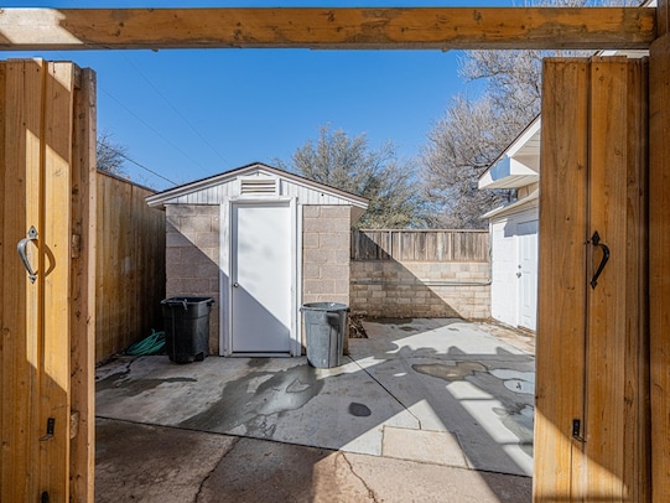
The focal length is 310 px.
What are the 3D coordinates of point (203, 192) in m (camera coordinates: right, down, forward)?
(-1.87, -0.83, 4.28)

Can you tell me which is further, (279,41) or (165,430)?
(165,430)

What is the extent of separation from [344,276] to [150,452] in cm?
292

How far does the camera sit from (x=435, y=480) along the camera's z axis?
1922 mm

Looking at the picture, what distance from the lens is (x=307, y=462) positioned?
204cm

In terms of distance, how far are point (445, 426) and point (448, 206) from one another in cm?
977

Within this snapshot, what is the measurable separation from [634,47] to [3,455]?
3045 millimetres

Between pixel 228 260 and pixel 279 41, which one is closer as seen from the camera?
pixel 279 41

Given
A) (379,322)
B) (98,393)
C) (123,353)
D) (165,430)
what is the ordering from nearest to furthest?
(165,430)
(98,393)
(123,353)
(379,322)

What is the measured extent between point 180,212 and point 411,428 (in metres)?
3.83

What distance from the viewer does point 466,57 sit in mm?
9976

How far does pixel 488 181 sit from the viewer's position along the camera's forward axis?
629 cm

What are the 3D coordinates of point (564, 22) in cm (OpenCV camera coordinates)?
(91, -91, 131)

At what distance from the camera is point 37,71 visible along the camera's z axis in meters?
1.21

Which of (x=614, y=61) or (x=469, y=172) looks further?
(x=469, y=172)

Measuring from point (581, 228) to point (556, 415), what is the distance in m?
0.76

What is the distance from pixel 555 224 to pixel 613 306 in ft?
1.27

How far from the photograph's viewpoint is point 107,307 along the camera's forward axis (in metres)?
3.94

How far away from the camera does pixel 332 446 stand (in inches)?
87.7

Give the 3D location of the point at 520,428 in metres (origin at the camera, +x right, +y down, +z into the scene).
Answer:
(1.47, 1.41, 2.57)

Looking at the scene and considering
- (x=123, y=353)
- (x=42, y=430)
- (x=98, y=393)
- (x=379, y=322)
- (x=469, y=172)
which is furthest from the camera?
(x=469, y=172)

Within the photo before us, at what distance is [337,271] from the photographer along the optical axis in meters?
4.41

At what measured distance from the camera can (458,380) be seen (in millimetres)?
3531
